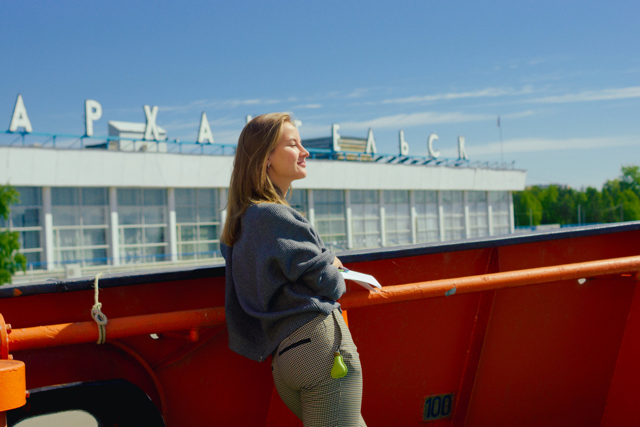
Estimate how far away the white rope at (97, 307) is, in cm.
181.2
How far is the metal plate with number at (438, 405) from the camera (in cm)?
303.1
